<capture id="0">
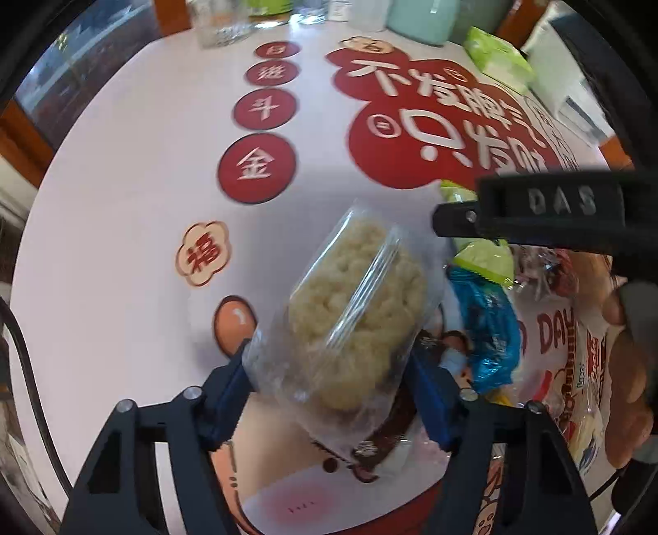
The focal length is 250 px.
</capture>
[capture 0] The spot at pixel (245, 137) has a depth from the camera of 6.2 in.
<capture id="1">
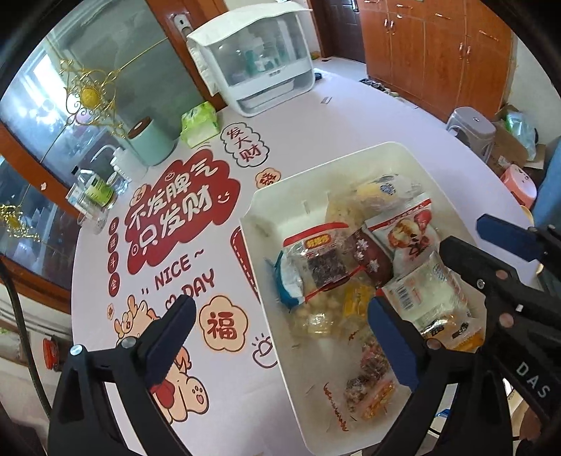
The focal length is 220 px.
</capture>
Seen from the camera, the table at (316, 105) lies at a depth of 18.4 in.
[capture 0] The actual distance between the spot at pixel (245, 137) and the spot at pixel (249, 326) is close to 5.3 in.
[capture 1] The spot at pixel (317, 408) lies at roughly 7.7 in from the camera.
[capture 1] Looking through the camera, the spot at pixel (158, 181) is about 20.1 in away.
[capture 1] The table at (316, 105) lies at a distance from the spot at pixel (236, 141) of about 8.8 in.
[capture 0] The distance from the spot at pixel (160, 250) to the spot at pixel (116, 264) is 1.6 in.
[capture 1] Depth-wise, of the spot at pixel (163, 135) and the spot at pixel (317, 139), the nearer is the spot at pixel (317, 139).
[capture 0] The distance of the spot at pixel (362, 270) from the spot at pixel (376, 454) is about 3.5 in.
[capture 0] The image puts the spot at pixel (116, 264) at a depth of 4.9 in.
